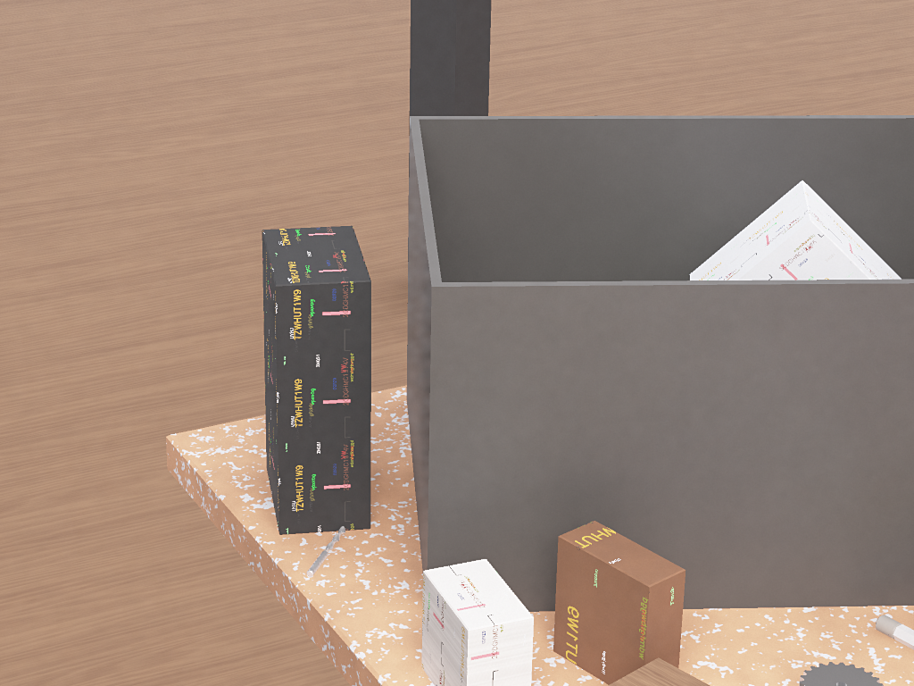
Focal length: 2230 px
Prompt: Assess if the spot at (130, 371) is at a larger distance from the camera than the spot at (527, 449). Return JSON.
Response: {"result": true}

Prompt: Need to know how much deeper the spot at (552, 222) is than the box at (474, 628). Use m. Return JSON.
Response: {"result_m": 0.35}

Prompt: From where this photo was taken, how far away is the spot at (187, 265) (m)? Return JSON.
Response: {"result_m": 3.74}

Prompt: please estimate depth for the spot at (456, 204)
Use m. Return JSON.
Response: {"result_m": 1.58}

